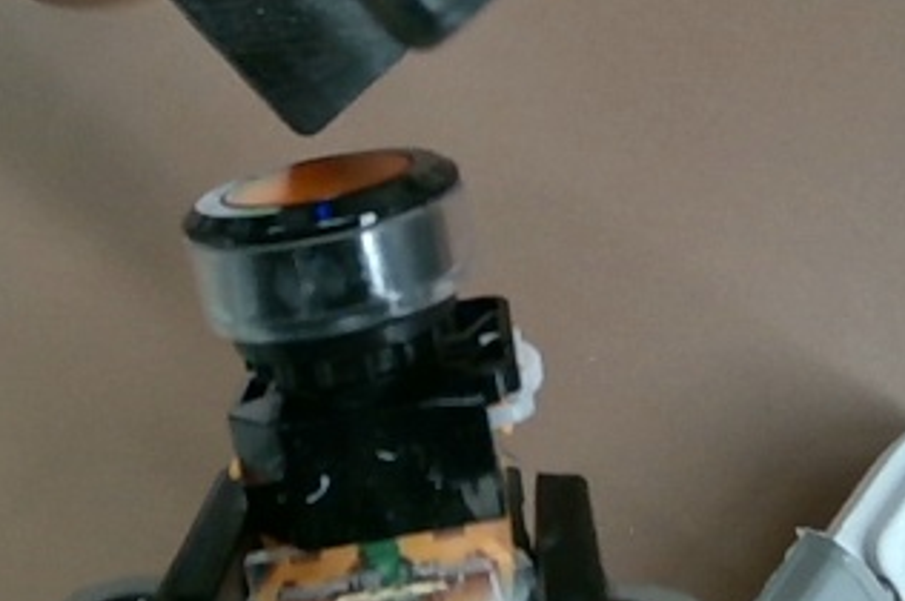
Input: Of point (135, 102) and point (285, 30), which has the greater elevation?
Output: point (285, 30)
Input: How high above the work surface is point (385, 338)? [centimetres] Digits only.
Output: 36.5
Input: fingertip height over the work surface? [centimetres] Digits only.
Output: 32.8
